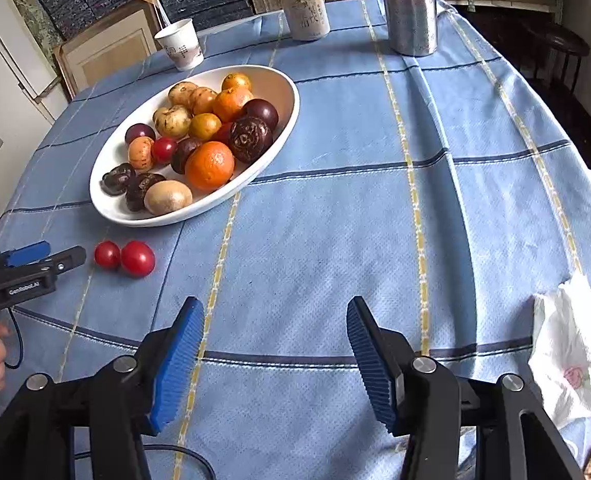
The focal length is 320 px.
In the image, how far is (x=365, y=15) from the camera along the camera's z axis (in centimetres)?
44.7

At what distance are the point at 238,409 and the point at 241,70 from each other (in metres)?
0.38

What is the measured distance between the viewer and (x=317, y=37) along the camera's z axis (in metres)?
0.42

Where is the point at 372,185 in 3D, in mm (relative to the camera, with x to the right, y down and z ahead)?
(65, -46, 261)

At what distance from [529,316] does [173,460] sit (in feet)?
0.88

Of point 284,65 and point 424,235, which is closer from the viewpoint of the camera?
point 424,235

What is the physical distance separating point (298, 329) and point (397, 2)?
0.39 metres

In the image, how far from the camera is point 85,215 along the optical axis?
338mm

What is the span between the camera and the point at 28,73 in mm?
962

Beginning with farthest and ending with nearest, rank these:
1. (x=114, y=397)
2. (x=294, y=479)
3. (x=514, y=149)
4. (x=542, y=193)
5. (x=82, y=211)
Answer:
(x=82, y=211), (x=514, y=149), (x=542, y=193), (x=294, y=479), (x=114, y=397)

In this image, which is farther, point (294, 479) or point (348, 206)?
point (348, 206)

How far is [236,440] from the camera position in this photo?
0.18 meters

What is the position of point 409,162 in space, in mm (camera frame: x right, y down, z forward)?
(102, -68, 263)

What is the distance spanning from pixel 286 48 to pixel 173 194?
336mm

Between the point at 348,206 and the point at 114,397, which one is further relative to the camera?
the point at 348,206

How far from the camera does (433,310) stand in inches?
7.66

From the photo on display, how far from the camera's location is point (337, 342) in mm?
202

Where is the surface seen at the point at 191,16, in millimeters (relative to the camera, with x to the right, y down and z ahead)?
(-454, -993, 1100)

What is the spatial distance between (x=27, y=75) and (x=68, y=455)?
175.5cm

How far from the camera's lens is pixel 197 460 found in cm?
17.4

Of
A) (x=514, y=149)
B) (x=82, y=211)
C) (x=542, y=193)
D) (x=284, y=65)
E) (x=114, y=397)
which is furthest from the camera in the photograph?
(x=284, y=65)

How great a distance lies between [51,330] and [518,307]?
42.9 cm

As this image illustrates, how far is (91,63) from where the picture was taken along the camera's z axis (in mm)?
1108
